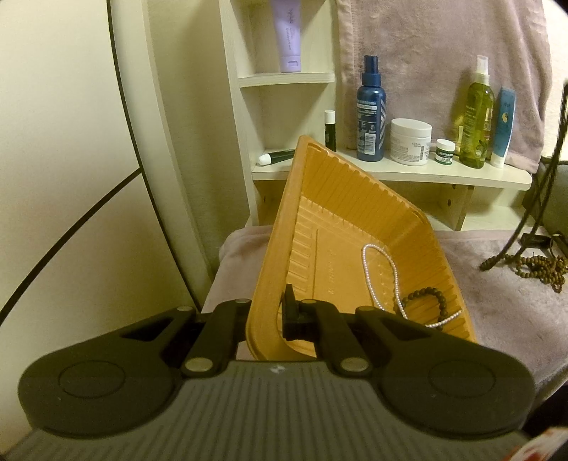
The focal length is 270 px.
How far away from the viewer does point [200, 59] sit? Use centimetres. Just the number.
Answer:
35.5
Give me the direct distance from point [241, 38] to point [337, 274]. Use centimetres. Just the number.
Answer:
31.6
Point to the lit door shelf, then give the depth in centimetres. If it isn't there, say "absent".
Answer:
absent
